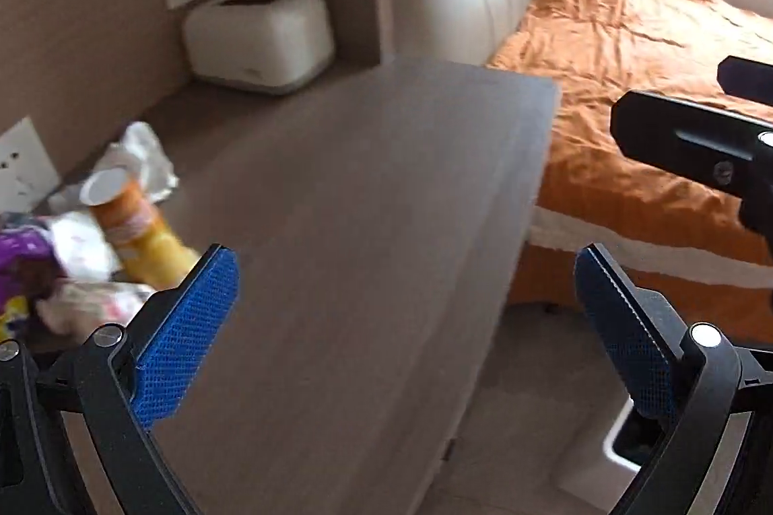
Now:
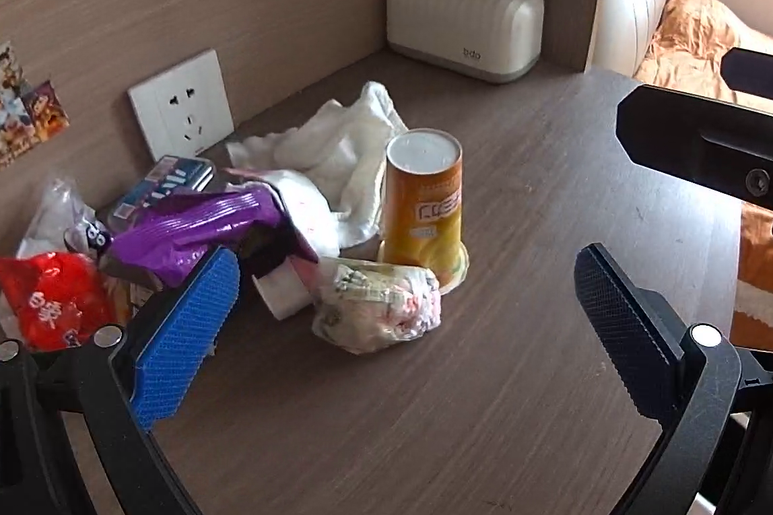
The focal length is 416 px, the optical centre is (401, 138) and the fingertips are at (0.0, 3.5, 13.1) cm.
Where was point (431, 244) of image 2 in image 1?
[141, 262]
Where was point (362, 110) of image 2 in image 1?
[121, 150]
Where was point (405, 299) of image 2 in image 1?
[105, 309]
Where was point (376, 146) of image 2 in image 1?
[129, 179]
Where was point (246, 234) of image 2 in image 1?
[17, 266]
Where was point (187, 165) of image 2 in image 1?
[15, 218]
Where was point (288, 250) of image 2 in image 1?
[55, 276]
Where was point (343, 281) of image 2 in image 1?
[67, 296]
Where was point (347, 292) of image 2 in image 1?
[71, 305]
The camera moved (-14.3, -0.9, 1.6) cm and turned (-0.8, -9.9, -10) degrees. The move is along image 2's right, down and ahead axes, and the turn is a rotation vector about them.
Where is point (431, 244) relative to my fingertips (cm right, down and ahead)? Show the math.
Same point in image 1: (141, 262)
Lens distortion: too large to triangulate
Depth by eye ≈ 21.3 cm
Right of the camera ≈ 1.6 cm
Down from the camera ≈ 5.6 cm
From the fingertips = (right, down, depth) − fingertips = (1.6, 5.6, 21.3) − (0.0, 3.5, 13.1) = (1.6, 2.1, 8.2) cm
Between the fingers? no
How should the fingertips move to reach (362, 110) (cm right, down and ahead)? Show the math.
Same point in image 1: (121, 150)
Lens distortion: too large to triangulate
Depth by eye ≈ 29.9 cm
Right of the camera = (x − centre x) × depth ÷ focal length = (362 − 401) × 29.9 ÷ 416 = -2.8 cm
Down from the camera = (y − centre y) × depth ÷ focal length = (110 − 138) × 29.9 ÷ 416 = -2.0 cm
From the fingertips = (right, down, depth) − fingertips = (-2.8, -2.0, 29.9) − (0.0, 3.5, 13.1) = (-2.8, -5.5, 16.8) cm
Between the fingers? no
